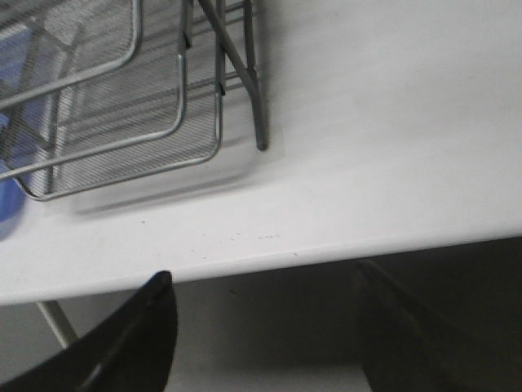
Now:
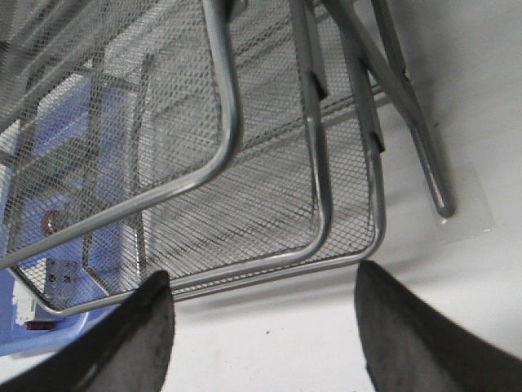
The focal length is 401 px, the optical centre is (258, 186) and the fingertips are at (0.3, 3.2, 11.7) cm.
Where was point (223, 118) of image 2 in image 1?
[133, 26]
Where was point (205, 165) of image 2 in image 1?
[118, 58]
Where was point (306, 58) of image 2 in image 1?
[183, 24]
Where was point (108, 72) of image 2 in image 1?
[47, 29]
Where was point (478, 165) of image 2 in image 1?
[283, 124]
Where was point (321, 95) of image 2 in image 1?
[188, 46]
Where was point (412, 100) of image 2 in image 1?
[253, 81]
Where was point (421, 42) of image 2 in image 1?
[268, 54]
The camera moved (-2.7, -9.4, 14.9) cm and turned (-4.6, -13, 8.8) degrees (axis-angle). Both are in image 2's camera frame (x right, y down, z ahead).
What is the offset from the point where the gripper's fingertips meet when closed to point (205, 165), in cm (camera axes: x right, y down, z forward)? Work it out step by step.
Same point in image 1: (118, 58)
Lens distortion: small
With the camera's turn undone = (118, 58) rotated by (4.6, 13, -8.8) degrees = (192, 46)
Disparity in y = 46 - 165 = -119 px
Pixels from centre = 46 - 186 = -140 px
Depth = (focal length × move down - pixels from centre × move ahead) / disparity = (401 × (-9.4) - (-140) × 14.9) / (-119) = (-3769.4 - (-2086)) / (-119) = -1683.4 / (-119) = 14.1 cm
Right of the camera = (x - centre x) × depth / focal length = (205 - 258) × 14.1 / 401 = -1.9 cm
Down from the camera = (y - centre y) × depth / focal length = (165 - 186) × 14.1 / 401 = -0.7 cm
From the fingertips = (right, down, depth) - fingertips = (-1.9, -0.7, 14.1) - (0.3, 3.2, 11.7) = (-2.2, -3.9, 2.4) cm
If I closed now, would that point be between the fingertips? no
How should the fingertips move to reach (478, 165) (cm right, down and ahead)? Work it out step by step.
Same point in image 1: (283, 124)
Lens distortion: small
With the camera's turn undone = (283, 124) rotated by (4.6, 13, -8.8) degrees = (365, 77)
Disparity in x = 365 - 478 = -113 px
Pixels from centre = 365 - 258 = 107 px
Depth = (focal length × move right - pixels from centre × move ahead) / disparity = (401 × (-2.7) - 107 × 14.9) / (-113) = (-1082.7 - 1594.3) / (-113) = -2677 / (-113) = 23.7 cm
Right of the camera ≈ 12.9 cm
Down from the camera ≈ -1.2 cm
From the fingertips = (right, down, depth) - fingertips = (12.9, -1.2, 23.7) - (0.3, 3.2, 11.7) = (12.6, -4.4, 12.0) cm
If I closed now, would that point be between the fingertips? no
